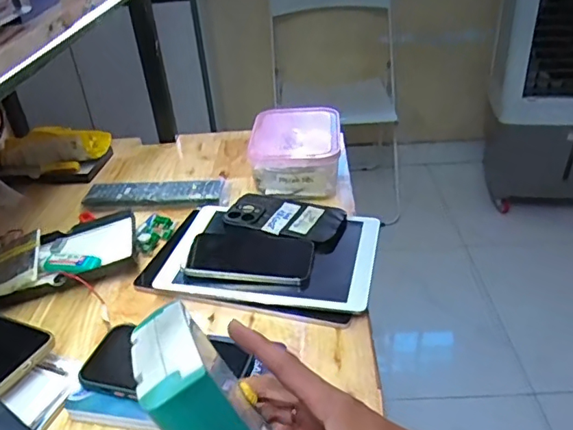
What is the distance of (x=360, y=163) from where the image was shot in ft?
6.991

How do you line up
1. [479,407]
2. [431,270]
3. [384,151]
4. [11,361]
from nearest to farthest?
[11,361]
[479,407]
[431,270]
[384,151]

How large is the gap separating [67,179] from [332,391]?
24.87 inches

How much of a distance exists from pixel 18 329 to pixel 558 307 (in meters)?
1.811

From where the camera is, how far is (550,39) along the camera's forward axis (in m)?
1.586

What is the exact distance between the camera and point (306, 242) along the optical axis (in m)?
0.618

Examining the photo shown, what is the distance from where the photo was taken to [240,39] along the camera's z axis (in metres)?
2.073

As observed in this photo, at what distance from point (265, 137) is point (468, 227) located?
4.213 feet

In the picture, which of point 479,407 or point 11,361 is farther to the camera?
point 479,407

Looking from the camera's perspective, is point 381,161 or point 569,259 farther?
point 381,161

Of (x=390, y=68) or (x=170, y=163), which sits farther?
(x=390, y=68)

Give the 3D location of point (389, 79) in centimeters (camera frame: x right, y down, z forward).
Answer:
(38.9, -51.3, 197.1)

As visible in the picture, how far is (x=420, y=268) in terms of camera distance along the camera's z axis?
74.31 inches

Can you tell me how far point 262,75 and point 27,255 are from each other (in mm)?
1681

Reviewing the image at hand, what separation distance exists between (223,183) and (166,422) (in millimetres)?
547

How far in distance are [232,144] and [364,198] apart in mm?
1280

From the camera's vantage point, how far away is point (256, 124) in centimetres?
83.2

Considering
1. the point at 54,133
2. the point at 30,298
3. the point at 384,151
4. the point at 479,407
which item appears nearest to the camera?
the point at 30,298

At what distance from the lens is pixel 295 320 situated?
53.9 cm

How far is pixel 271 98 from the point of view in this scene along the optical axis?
2.216 metres

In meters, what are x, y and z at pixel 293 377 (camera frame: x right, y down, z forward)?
(0.004, 0.107, 0.343)

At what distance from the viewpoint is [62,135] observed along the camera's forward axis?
847 mm

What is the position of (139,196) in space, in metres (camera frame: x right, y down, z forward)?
(-0.209, -0.026, 0.744)
